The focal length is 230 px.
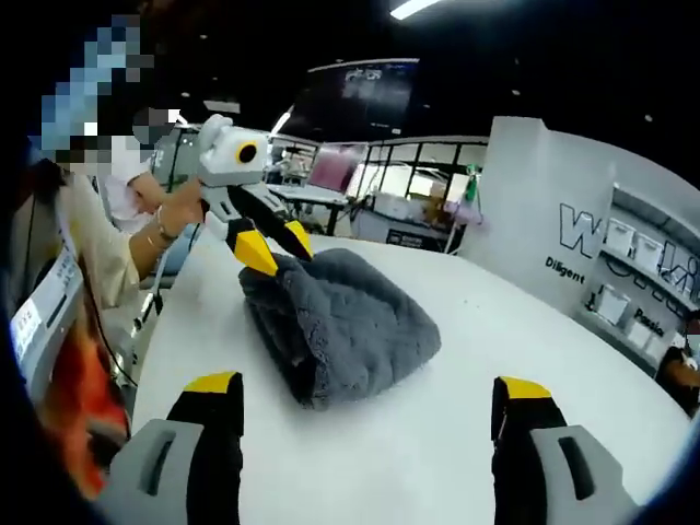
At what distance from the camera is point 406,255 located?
33.18 inches

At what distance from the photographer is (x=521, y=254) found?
2213 millimetres

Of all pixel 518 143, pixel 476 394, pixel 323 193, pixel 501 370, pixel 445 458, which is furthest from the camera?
pixel 518 143

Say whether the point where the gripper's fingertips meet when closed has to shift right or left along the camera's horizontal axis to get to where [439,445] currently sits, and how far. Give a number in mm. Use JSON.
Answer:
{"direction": "right", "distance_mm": 55}

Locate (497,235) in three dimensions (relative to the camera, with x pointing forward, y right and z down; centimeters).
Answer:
(241.9, 160.4, -44.4)

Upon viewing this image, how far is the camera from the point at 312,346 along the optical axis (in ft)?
0.51

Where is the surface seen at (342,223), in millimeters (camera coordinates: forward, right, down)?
(2901, -255, -626)

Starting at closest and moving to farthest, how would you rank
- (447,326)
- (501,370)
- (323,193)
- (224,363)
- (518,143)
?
(224,363), (501,370), (447,326), (323,193), (518,143)

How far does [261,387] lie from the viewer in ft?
0.57

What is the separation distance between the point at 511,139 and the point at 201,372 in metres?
3.27

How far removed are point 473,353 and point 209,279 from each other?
42.9cm

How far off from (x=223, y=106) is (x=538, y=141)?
5773mm

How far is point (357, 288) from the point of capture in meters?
0.27

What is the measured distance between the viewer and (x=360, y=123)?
2.440ft

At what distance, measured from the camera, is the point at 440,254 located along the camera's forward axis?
1.10m

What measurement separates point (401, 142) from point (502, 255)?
3660 millimetres

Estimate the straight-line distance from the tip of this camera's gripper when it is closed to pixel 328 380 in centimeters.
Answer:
4.3

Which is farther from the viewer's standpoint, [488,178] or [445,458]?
[488,178]

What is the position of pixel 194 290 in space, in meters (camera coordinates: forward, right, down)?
(0.270, -0.244, 0.026)

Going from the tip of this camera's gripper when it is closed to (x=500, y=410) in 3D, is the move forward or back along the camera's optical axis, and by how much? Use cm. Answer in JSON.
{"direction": "back", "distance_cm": 5.3}

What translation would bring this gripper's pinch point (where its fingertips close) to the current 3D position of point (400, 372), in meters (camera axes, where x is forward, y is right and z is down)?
(0.070, 0.024, 0.036)

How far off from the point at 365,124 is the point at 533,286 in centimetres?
246.2

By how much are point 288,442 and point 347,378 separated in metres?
0.07

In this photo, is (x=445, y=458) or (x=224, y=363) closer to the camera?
(x=445, y=458)

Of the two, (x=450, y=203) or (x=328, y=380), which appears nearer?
(x=328, y=380)

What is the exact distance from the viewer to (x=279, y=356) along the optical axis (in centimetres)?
21.9

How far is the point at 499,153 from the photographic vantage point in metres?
2.26
